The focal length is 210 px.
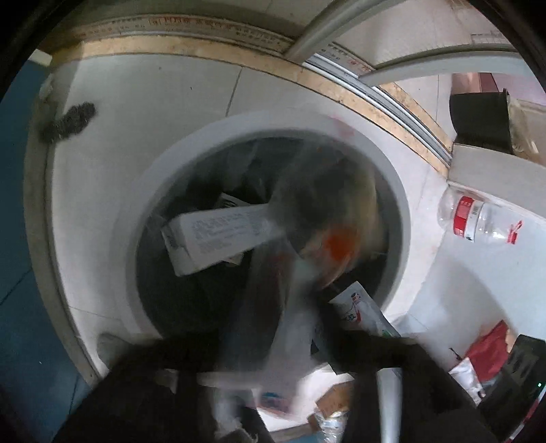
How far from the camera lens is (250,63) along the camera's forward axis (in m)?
0.316

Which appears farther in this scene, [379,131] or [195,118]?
[379,131]

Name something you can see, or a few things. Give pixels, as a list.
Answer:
- long white box (218, 232)
- blue panel (14, 239)

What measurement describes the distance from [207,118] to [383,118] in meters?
0.440

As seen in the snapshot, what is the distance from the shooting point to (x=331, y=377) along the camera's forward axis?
81.1cm

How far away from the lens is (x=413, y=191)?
0.569m

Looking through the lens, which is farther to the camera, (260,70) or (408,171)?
(408,171)

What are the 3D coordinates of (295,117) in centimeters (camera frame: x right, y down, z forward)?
(1.7, -9.0, 14.8)

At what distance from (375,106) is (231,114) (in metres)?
0.369

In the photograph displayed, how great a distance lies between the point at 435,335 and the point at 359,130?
0.858 meters

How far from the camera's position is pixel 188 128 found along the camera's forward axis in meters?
0.328

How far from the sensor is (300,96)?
0.372m

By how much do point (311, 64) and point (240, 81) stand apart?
0.538 feet

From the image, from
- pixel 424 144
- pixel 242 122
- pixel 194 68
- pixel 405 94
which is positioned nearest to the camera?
pixel 242 122

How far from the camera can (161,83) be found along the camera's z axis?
0.276 meters

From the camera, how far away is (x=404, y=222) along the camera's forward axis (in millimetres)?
193

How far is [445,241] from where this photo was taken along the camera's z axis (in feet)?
2.234

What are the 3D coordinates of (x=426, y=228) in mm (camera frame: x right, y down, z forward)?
(602, -13, 666)
